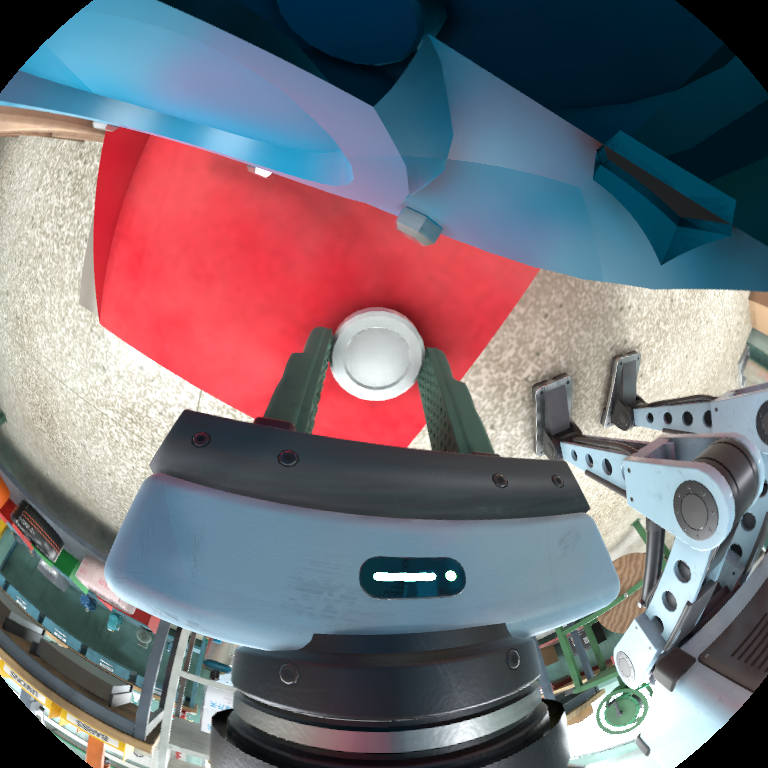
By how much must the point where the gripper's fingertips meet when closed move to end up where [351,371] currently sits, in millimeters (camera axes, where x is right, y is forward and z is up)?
(-13, -4, -9)

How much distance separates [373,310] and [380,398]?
4.7cm

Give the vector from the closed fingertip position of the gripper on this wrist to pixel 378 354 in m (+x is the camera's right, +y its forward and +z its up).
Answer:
(0.001, -0.007, -0.001)

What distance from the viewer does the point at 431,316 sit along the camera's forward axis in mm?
154

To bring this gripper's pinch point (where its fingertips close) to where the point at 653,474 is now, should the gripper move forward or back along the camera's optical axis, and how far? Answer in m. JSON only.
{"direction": "forward", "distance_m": 0.057}

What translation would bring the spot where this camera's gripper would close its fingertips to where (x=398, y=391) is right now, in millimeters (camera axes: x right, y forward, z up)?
(12, 1, -20)

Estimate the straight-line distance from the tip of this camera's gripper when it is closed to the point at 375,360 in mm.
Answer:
7

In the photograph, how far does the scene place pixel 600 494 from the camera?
2.492 feet

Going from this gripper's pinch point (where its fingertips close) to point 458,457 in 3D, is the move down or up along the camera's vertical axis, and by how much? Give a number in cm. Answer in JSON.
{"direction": "down", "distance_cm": 3.4}

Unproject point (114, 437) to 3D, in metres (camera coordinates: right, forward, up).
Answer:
(-0.727, 0.535, -0.144)

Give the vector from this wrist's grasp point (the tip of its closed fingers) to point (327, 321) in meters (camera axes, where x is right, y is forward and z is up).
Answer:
(-0.027, 0.000, 0.018)

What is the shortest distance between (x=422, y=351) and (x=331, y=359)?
4.6cm

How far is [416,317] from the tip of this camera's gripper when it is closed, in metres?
0.030

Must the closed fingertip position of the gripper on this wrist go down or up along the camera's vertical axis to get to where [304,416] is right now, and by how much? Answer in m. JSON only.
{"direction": "down", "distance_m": 0.026}

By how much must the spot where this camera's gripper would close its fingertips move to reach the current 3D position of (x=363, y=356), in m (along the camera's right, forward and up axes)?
(-0.006, -0.007, -0.002)

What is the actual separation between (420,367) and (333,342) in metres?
0.046

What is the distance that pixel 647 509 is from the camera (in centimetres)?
21.9

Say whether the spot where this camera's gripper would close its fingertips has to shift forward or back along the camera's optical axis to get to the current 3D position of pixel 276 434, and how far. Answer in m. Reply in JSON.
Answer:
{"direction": "back", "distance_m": 0.090}

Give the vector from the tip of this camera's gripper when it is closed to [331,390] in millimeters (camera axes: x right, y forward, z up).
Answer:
(-27, 20, -20)

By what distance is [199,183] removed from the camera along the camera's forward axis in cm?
10.8
